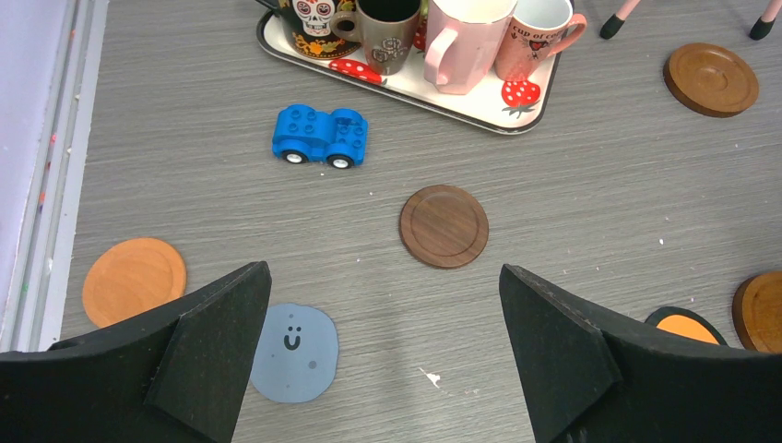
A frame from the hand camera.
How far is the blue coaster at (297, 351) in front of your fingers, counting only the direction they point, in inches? 2.3 in
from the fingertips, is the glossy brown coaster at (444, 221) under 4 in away no
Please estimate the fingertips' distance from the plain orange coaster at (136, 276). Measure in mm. 318 mm
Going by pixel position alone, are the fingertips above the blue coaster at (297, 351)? yes
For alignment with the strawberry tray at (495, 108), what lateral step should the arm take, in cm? 12.6 cm to the right
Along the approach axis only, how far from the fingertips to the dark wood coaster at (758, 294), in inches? 4.3 in
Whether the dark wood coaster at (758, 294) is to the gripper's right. yes
